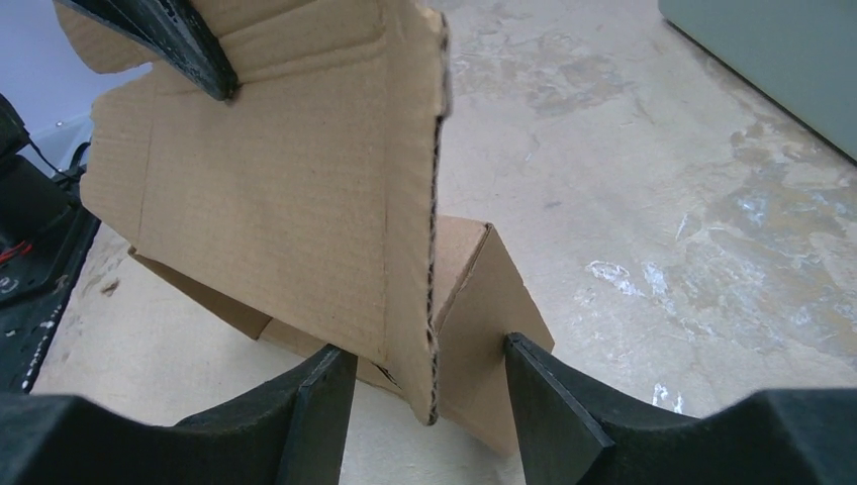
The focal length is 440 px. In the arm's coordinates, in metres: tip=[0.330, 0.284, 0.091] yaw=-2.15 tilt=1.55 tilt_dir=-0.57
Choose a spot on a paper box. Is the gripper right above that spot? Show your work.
Paper box: at (266, 191)
Where the gripper would land: (431, 326)
Gap right in the image ≈ -0.040 m
Gap up in the image ≈ 0.025 m
Image right, in the arm's axes = (cos(yaw), sin(yaw)) = (cos(-2.15), sin(-2.15)) = (-0.547, -0.837)
Image up, in the arm's axes = (-sin(yaw), cos(yaw)) = (0.837, -0.547)
Move = gap right · image right + gap up · image up = -0.040 · (-0.547, -0.837) + 0.025 · (0.837, -0.547) = (0.043, 0.020) m
New position = tip + move = (0.330, 0.284) + (0.043, 0.020) = (0.373, 0.304) m
Distance to move = √(0.043² + 0.020²) = 0.047 m
Lined up (within 0.02 m)? 0.047 ≥ 0.02, so no
